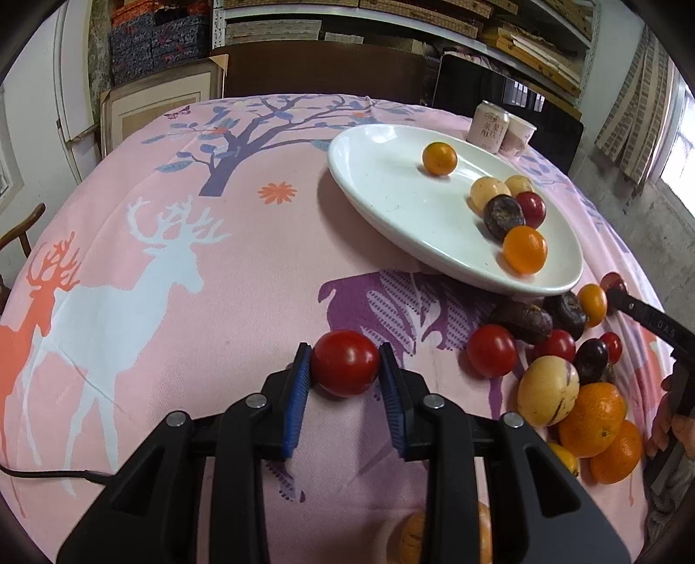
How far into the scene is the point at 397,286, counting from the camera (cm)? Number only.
16.6

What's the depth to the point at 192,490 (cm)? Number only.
4.9

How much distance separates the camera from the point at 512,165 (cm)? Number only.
37.3

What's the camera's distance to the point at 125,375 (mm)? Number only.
101

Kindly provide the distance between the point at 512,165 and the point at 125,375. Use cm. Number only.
56.4

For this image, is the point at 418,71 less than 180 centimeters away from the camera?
Yes.

